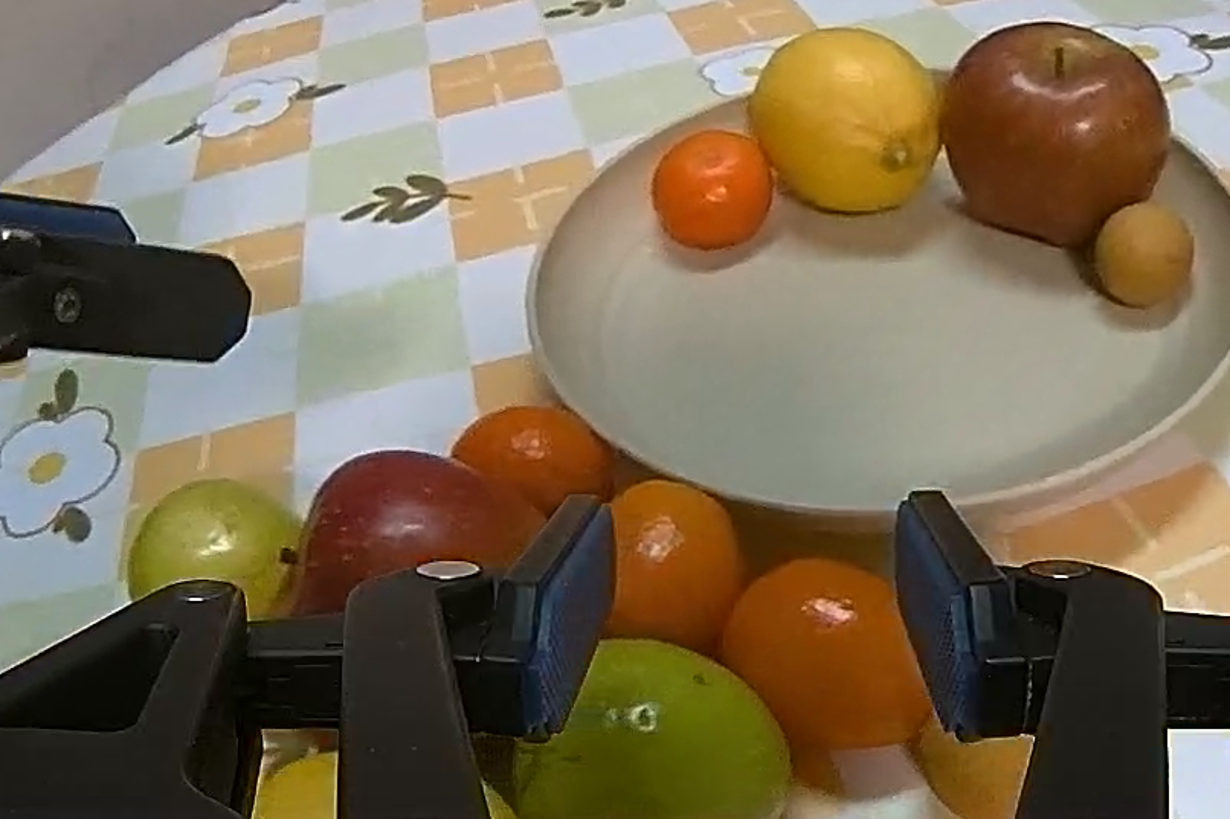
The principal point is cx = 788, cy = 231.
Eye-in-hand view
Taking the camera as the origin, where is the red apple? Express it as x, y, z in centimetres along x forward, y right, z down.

[29.7, 8.1, -3.2]

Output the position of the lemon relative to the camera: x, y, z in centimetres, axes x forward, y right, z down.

[32.4, 2.7, -3.7]

